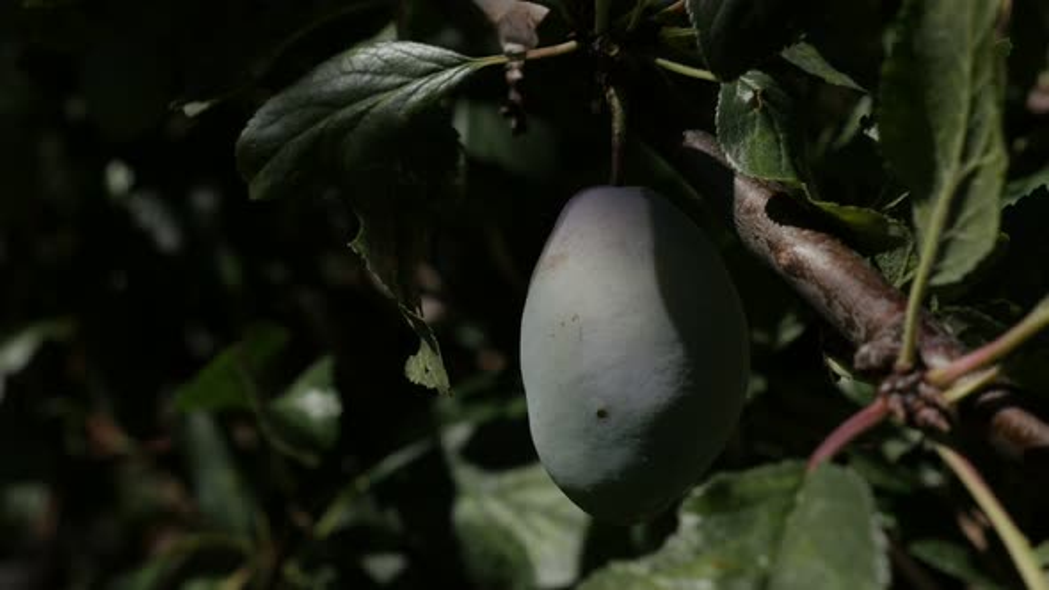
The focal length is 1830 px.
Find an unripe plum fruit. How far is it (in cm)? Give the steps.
Location: (632, 354)
Opposite edges: (628, 187), (632, 521)
Size in the image = √((632 − 628)² + (521 − 187)²) = 334 px
True size ≈ 4.7 cm
Distance = focal length × true size / size in the image = 1830 × 4.7 / 334 = 25.8 cm
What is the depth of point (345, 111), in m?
0.298
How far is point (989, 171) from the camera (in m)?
0.241
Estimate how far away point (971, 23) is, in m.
0.238
